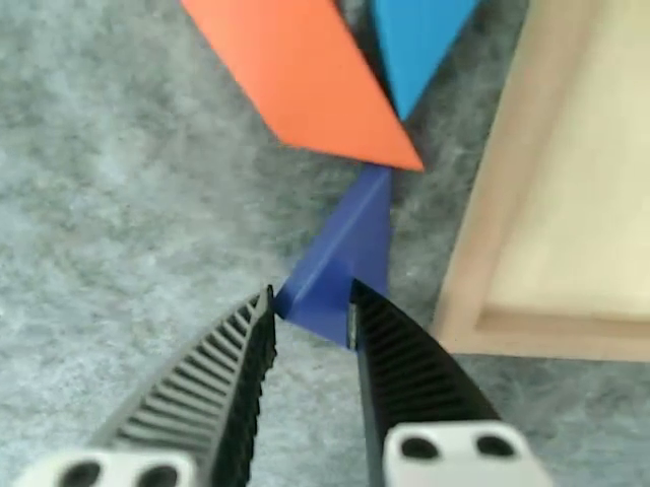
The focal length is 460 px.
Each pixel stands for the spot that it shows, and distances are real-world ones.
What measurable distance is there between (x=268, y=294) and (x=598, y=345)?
10.4 centimetres

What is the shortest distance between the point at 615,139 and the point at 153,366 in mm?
152

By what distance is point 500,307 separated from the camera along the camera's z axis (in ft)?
0.468

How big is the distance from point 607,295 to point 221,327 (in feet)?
0.386

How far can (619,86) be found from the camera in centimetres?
11.2

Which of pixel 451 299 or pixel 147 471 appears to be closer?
pixel 147 471

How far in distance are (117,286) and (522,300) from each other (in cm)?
12.4

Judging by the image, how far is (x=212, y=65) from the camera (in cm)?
10.8

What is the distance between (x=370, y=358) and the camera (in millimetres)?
97

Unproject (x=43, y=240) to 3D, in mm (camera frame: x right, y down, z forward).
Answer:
(-79, -1, 130)

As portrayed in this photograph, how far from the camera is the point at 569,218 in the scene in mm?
129

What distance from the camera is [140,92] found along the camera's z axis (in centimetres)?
11.1

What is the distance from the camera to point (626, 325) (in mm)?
147

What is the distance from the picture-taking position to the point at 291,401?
164 mm

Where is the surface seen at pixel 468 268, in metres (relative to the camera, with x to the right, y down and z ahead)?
(0.041, 0.006, 0.130)

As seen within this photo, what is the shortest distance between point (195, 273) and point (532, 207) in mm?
98

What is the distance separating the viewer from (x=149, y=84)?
0.361 ft

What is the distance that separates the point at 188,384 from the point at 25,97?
80 mm

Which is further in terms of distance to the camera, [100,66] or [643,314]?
[643,314]

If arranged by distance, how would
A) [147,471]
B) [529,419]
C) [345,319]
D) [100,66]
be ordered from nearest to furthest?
[147,471]
[100,66]
[345,319]
[529,419]

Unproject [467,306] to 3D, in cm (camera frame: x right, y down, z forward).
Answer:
(4.2, 1.8, 13.5)

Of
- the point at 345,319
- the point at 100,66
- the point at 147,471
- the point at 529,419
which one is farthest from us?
the point at 529,419

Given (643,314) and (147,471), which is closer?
(147,471)
